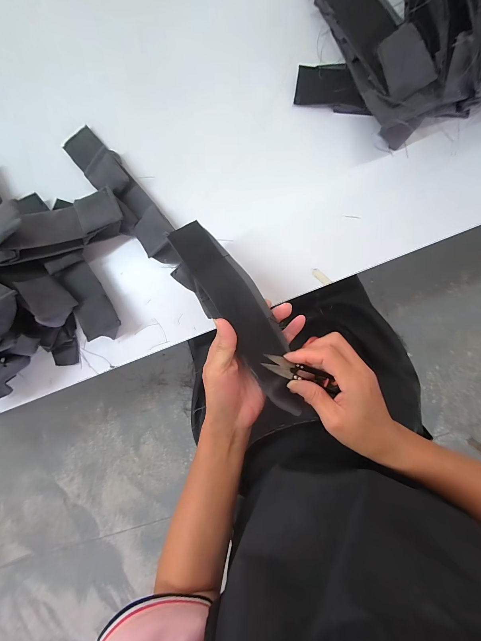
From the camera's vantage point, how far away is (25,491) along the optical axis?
1.492 m

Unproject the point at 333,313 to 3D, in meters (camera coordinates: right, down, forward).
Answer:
(0.143, -0.011, 0.403)

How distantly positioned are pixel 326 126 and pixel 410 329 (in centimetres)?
97.2

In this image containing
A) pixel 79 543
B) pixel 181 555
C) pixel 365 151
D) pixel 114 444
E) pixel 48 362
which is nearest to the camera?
pixel 181 555

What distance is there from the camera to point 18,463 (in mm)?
1425

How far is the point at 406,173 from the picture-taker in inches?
12.56

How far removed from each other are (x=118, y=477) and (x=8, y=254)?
144.3cm

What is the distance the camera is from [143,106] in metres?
0.340

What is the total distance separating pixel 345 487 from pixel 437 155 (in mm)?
379

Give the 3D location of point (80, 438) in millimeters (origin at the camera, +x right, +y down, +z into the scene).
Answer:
(-887, 651, 1440)

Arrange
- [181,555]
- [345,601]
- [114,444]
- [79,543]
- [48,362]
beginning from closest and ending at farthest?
[345,601], [181,555], [48,362], [114,444], [79,543]

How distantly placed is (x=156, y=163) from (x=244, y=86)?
14.7cm

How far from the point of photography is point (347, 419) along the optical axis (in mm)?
223

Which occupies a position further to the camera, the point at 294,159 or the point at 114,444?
the point at 114,444

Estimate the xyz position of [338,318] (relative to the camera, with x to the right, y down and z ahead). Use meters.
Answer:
(0.150, -0.003, 0.397)

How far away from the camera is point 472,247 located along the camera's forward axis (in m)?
0.987

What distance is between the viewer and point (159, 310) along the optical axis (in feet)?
1.208

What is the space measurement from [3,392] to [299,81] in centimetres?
55.7

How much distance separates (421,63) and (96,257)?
0.426 m

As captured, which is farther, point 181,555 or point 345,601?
point 181,555

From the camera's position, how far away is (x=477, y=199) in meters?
0.315

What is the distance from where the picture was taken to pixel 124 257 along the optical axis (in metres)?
0.361
